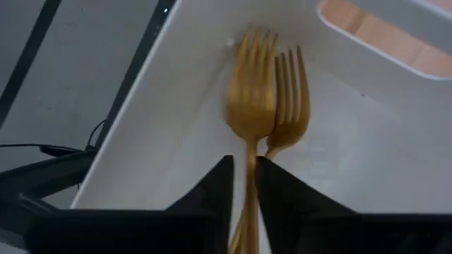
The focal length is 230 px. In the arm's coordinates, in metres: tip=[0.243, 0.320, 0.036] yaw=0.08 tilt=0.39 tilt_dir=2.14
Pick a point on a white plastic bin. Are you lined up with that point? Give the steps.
White plastic bin: pixel (371, 155)
Going straight down, the gripper lands at: (255, 156)
Offset right in the image ≈ 0.073 m
Offset up in the image ≈ 0.001 m
Image right, in the arm's axes = (cos(yaw), sin(yaw)) = (cos(0.08), sin(0.08)) = (0.997, 0.080)
Image up, in the arm's axes = (-sin(yaw), cos(yaw)) = (-0.080, 0.997)
Move = offset right × image right + offset up × image up = 0.073 × (0.997, 0.080) + 0.001 × (-0.080, 0.997) = (0.073, 0.007) m
Goal = tip + move = (0.243, 0.320) + (0.073, 0.007) = (0.316, 0.327) m
Distance to move = √(0.073² + 0.007²) = 0.073 m
Lined up (within 0.02 m)? 0.073 ≥ 0.02, so no
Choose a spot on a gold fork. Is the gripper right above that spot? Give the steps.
Gold fork: pixel (250, 108)
Going straight down, the gripper lands at: (255, 156)
Offset right in the image ≈ 0.000 m
Offset up in the image ≈ 0.029 m
Image right, in the arm's axes = (cos(yaw), sin(yaw)) = (cos(0.08), sin(0.08)) = (0.997, 0.080)
Image up, in the arm's axes = (-sin(yaw), cos(yaw)) = (-0.080, 0.997)
Move = offset right × image right + offset up × image up = 0.000 × (0.997, 0.080) + 0.029 × (-0.080, 0.997) = (-0.002, 0.029) m
Goal = tip + move = (0.243, 0.320) + (-0.002, 0.029) = (0.241, 0.349) m
Distance to move = √((-0.002)² + 0.029²) = 0.029 m
Lined up (within 0.02 m)? 0.029 ≥ 0.02, so no
